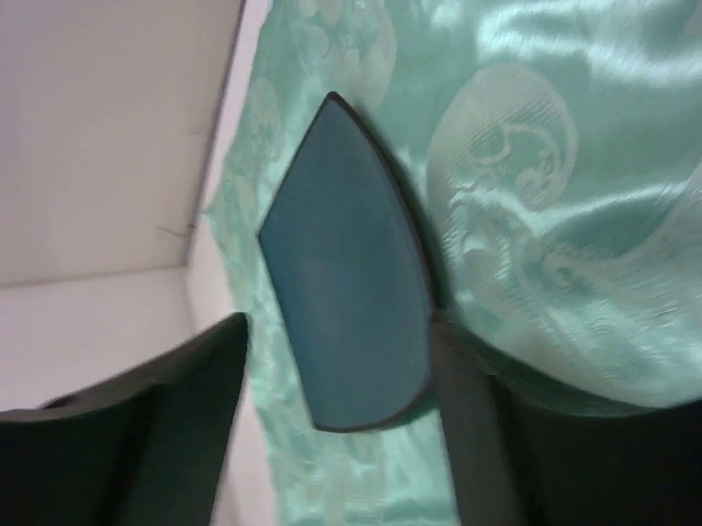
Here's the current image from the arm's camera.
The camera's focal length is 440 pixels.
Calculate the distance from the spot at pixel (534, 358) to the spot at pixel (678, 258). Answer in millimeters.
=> About 62 mm.
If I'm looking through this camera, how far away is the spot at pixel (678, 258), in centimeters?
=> Depth: 11.9 cm.
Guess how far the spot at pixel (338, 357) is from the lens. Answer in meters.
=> The spot at pixel (338, 357) sits about 0.273 m away.
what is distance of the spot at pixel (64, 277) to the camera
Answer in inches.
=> The spot at pixel (64, 277) sits about 29.9 in away.
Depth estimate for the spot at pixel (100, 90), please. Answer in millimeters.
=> Depth: 483 mm.
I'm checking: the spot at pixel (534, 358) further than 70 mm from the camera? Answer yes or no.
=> Yes.
